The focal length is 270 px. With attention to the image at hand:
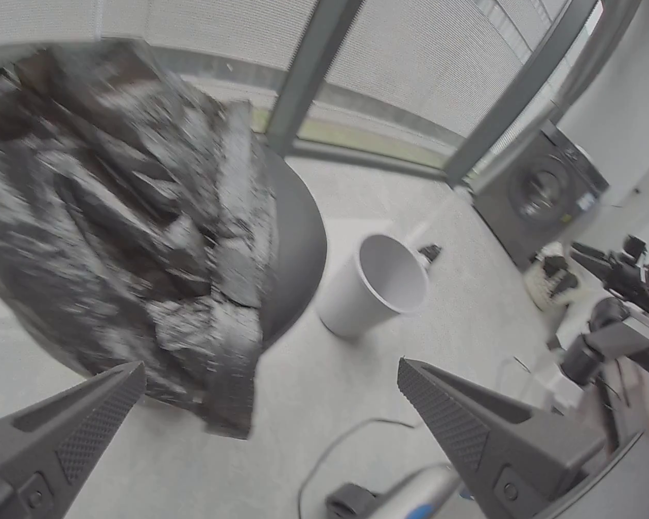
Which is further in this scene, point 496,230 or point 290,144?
point 496,230

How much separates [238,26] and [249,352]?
976 mm

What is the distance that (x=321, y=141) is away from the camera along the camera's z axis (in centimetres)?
122.3

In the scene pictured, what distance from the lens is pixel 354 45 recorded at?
0.84 metres

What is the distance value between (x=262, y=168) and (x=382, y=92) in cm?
112.9

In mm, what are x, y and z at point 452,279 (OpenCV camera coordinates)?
(594, 100, 1216)

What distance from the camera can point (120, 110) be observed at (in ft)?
0.41

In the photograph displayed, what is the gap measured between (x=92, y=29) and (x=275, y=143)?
0.79 meters

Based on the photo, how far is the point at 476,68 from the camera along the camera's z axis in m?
1.18

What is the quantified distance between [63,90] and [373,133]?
1400 mm

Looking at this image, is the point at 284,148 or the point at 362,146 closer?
the point at 284,148

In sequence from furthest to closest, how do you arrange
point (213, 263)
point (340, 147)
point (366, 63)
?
1. point (340, 147)
2. point (366, 63)
3. point (213, 263)

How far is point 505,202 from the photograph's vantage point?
1.72 metres

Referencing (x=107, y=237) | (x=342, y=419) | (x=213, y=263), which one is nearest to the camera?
(x=107, y=237)

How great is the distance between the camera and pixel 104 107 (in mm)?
118

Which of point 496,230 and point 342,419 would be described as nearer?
point 342,419

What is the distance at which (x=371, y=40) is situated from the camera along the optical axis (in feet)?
2.78

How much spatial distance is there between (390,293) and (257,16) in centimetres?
96.7

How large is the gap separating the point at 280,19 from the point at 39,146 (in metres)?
0.94

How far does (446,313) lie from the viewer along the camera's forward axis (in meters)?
1.06

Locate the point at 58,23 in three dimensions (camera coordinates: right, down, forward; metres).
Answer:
(-0.742, -0.688, 0.337)

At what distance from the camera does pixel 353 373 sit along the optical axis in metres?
0.72

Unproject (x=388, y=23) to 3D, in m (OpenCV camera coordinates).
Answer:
(0.294, -0.889, 0.807)
